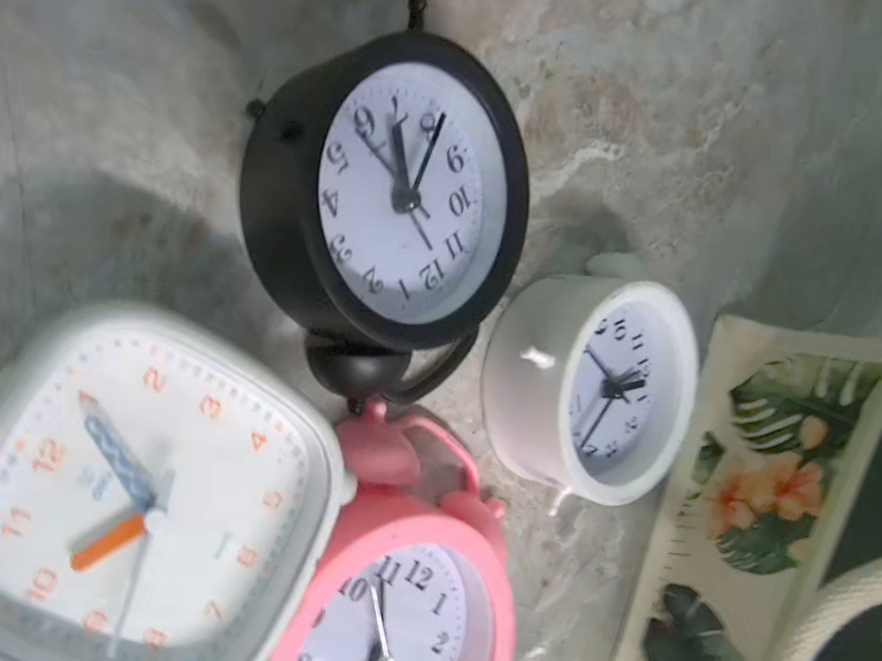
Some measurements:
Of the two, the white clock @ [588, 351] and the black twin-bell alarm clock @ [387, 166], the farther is the white clock.
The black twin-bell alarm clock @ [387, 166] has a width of 9.3 cm.
